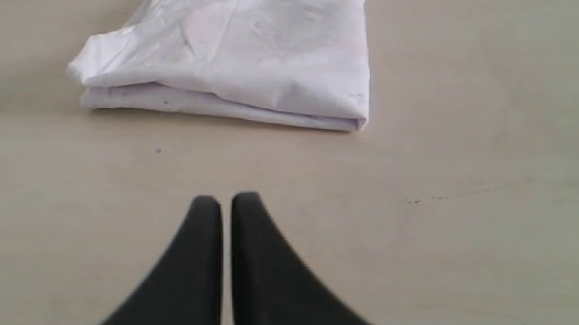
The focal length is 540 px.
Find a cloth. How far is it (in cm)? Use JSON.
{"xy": [250, 30], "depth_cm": 46.1}
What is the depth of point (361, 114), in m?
0.381
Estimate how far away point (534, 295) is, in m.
0.278
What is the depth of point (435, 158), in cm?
36.1
